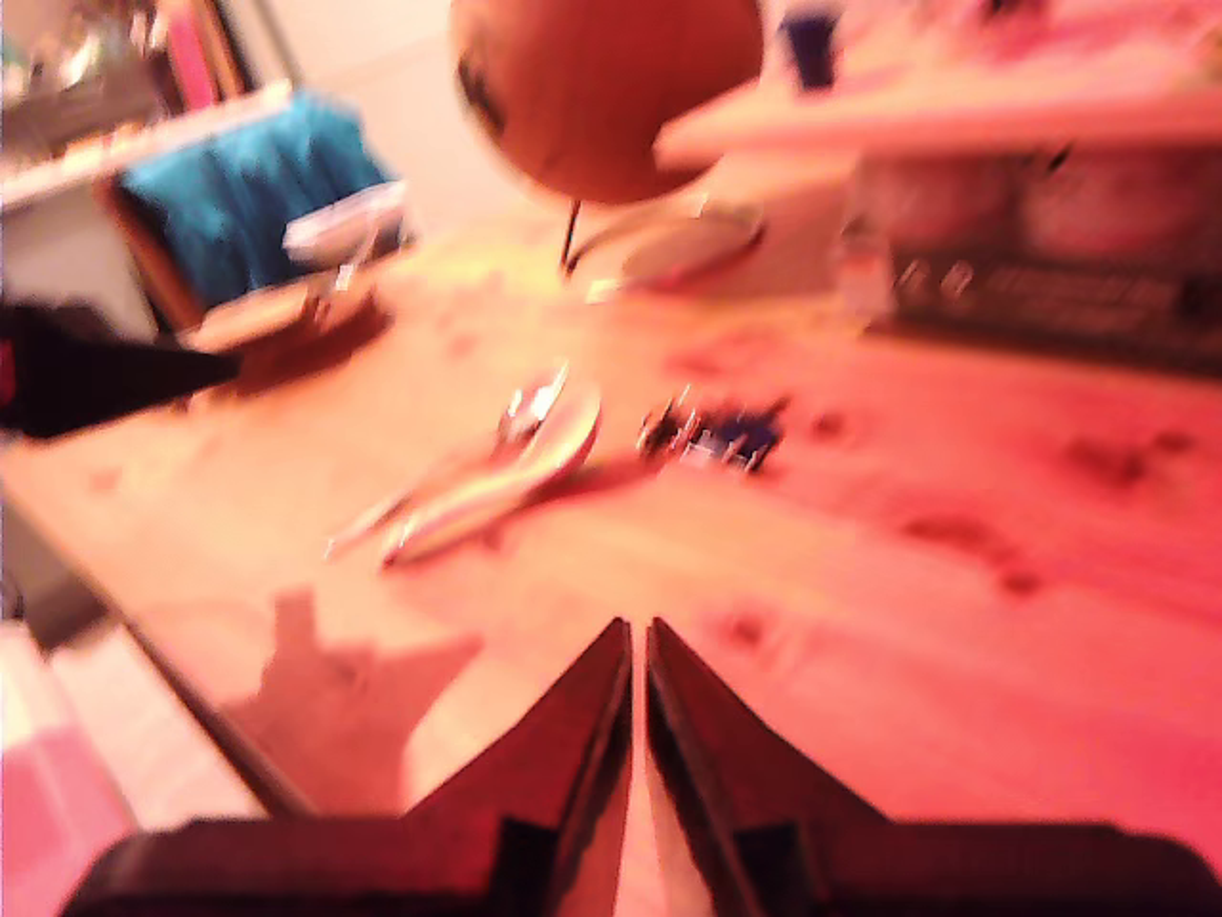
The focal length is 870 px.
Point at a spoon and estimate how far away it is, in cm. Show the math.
Pixel: (562, 444)
Opposite edges: (392, 564), (600, 415)
Size in pixels = √((600 − 392)² + (564 − 415)²) = 256 px
Real size ≈ 14.2 cm
Distance from the camera = focal length × real size / size in pixels = 870 × 14.2 / 256 = 48.3 cm
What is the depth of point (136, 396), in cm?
38.3
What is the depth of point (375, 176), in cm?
137.9
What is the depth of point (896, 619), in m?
0.339
